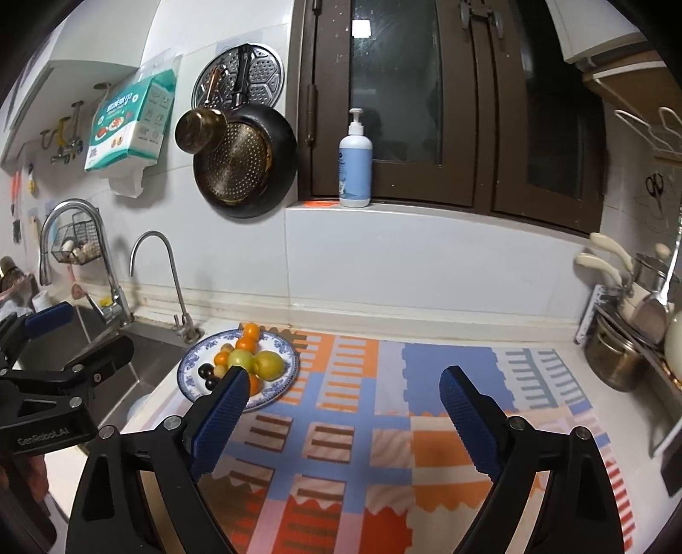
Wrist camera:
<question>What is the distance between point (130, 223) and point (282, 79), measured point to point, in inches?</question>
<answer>21.0 in</answer>
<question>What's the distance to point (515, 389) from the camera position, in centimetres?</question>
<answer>36.8 cm</answer>
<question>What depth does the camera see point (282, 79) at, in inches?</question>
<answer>13.7 in</answer>
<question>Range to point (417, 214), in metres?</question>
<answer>0.434 m</answer>
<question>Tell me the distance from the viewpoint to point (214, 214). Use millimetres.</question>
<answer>479 mm</answer>
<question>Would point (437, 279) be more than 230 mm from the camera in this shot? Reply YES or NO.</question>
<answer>YES</answer>
